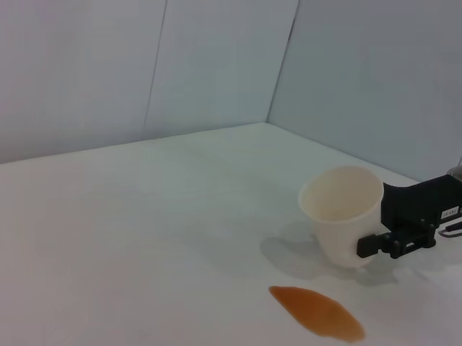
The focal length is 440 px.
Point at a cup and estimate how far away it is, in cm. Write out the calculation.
Pixel: (341, 201)
Endpoints: (315, 233), (381, 199)
Span in pixels = sqrt((381 - 315)**2 + (233 - 199)**2) = 74 px
Real span ~ 7.2 cm
Distance = focal length * real span / span in pixels = 440 * 7.2 / 74 = 42.8 cm
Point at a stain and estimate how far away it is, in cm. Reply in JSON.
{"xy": [318, 313], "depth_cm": 36.7}
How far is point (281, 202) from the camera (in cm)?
56.5
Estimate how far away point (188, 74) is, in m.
0.68
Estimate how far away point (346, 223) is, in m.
0.41
